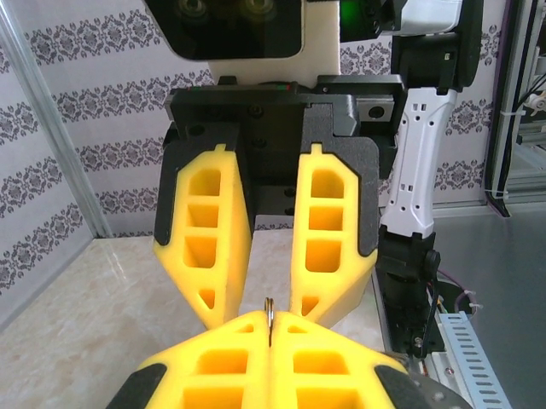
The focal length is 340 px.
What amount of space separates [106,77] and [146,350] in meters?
0.60

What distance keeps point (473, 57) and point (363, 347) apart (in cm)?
43.0

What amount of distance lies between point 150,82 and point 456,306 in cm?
74.9

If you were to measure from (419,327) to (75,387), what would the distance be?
20.73 inches

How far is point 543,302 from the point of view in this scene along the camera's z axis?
0.51 metres

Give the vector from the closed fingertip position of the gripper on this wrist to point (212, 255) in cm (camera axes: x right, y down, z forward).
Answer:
(-2.0, -1.8, 2.2)

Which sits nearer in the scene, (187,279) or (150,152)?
(187,279)

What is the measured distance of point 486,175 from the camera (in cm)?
73.2

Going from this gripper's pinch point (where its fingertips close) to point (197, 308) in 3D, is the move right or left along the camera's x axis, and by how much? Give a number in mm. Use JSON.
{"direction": "left", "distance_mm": 22}

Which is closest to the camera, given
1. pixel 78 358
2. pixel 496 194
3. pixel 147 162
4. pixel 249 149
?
pixel 249 149

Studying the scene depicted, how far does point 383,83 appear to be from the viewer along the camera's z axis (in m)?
0.13

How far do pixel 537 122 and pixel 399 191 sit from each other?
876 millimetres

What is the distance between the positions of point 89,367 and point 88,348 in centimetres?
4.6

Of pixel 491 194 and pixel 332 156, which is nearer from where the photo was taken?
pixel 332 156

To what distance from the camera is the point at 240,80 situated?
0.15m

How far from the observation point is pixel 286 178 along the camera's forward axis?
0.16 m

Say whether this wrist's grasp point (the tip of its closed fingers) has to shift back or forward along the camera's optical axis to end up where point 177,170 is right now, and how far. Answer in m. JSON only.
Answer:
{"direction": "forward", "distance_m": 0.024}

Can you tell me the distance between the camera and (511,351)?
0.45m

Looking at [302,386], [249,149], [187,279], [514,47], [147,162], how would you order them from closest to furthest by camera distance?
[302,386] < [187,279] < [249,149] < [514,47] < [147,162]

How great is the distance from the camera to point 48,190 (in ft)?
2.70

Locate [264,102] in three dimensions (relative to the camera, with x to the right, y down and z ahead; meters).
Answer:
(-0.001, -0.039, 0.125)

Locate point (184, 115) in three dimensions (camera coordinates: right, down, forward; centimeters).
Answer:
(-3.3, -3.6, 13.2)

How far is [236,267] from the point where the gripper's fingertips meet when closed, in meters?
0.03

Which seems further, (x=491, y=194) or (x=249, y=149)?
(x=491, y=194)

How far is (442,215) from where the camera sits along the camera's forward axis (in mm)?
751

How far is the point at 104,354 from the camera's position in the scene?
55.3 cm

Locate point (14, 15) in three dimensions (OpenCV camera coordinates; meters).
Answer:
(-0.547, -0.416, 0.721)
